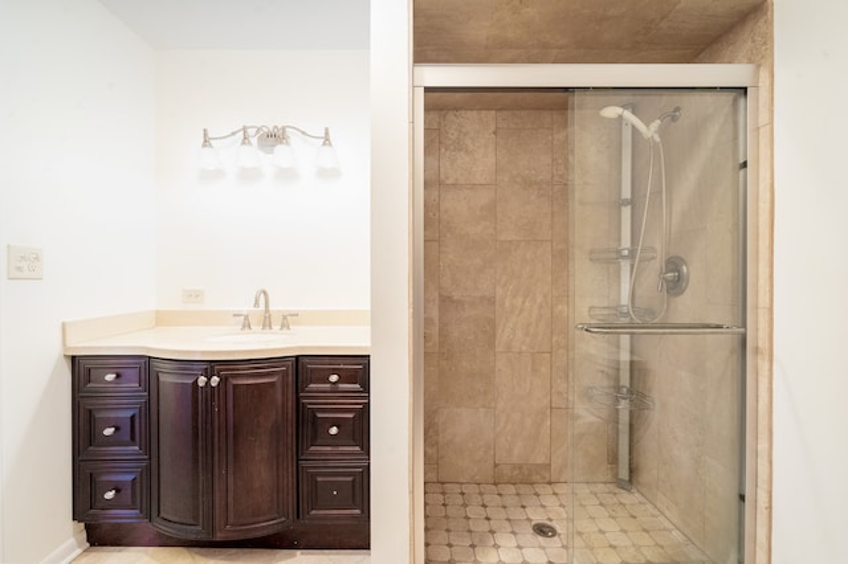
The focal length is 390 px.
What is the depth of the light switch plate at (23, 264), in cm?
154.4
